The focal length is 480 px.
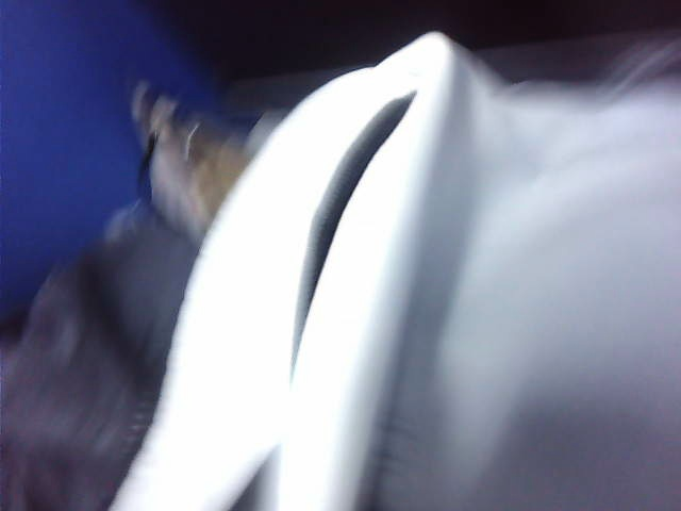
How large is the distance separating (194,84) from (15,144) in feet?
0.704

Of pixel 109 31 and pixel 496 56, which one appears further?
pixel 109 31

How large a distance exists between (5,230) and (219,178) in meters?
0.243

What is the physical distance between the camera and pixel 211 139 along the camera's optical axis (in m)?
0.441

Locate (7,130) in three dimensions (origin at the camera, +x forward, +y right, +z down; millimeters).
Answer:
(483, -337, -123)

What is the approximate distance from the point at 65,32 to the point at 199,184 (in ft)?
0.775

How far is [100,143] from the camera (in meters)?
0.548

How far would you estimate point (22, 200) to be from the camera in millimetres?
503

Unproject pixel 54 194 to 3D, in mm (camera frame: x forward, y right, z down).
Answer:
(523, -314, -64)

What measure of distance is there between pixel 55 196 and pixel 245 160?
9.46 inches

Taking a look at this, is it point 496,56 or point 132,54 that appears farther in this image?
point 132,54

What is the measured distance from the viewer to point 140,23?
1.832 feet

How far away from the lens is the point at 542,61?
37.9 centimetres

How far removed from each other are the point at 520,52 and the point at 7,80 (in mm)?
479

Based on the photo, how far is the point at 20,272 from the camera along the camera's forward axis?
1.674 ft

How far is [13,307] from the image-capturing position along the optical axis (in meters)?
0.510

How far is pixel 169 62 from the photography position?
58.8 centimetres

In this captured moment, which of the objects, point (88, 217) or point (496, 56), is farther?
point (88, 217)

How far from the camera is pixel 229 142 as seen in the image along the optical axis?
0.436 m

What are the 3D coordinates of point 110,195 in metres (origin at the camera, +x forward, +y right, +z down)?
(0.565, -0.275, -0.068)

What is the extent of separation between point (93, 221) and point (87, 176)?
5.2 centimetres
